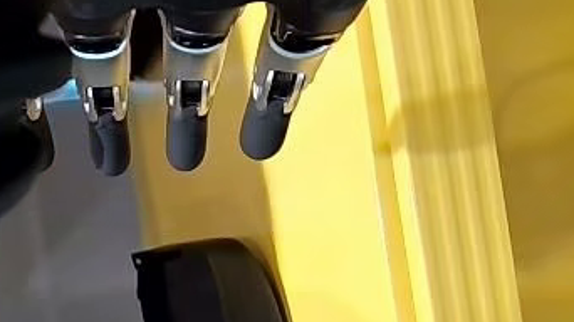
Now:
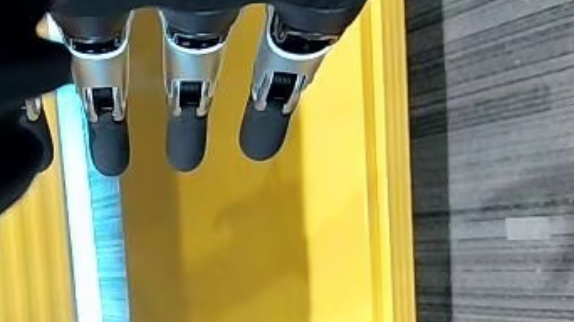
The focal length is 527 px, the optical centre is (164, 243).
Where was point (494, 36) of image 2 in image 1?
out of view
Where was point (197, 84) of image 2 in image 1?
on the gripper
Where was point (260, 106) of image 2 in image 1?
on the gripper
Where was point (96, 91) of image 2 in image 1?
on the gripper
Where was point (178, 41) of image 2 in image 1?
on the gripper
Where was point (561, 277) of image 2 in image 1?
out of view
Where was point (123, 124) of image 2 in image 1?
on the gripper
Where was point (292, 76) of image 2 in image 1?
on the gripper
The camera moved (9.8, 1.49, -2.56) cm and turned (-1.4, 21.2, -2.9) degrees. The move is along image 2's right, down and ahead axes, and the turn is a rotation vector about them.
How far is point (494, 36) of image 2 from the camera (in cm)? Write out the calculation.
In image 1: out of view, so can't triangulate
Estimated depth ≈ 47.7 cm
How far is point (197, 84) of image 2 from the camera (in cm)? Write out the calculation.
In image 1: it moves with the camera, so can't triangulate
Estimated depth ≈ 15.3 cm
